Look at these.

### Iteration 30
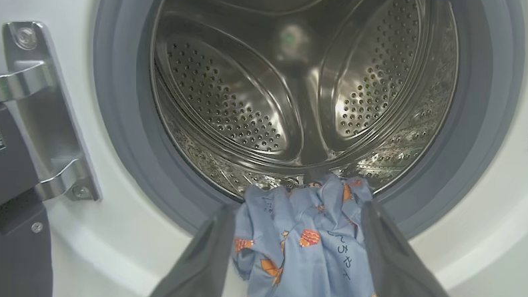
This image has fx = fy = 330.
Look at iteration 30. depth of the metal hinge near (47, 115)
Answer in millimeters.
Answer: 240 millimeters
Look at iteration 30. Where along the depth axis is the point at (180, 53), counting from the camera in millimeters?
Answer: 559 millimeters

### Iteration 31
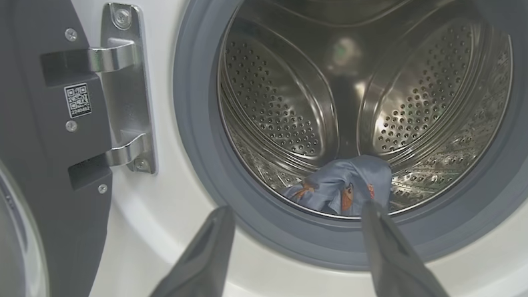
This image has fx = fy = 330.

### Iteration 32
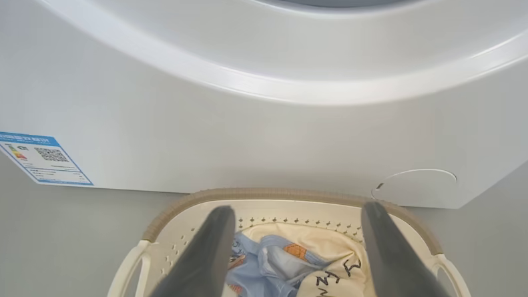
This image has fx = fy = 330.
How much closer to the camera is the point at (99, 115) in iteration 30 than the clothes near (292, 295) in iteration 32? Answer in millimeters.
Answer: 101 millimeters
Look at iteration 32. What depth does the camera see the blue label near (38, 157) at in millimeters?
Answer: 361 millimeters
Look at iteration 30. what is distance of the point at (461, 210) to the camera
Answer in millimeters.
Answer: 298 millimeters
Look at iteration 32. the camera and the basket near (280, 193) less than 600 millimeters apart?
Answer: Yes
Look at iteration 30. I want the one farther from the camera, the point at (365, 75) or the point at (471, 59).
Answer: The point at (365, 75)
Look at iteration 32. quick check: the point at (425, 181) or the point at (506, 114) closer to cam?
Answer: The point at (506, 114)
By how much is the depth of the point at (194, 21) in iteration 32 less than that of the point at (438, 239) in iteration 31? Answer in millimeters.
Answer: 61 millimeters
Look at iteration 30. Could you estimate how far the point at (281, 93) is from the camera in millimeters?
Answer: 577 millimeters
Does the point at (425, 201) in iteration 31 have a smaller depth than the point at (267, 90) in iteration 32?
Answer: No
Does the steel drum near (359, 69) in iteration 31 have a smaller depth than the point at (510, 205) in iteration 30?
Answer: No
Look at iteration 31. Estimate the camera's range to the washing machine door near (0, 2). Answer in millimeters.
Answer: 172 millimeters
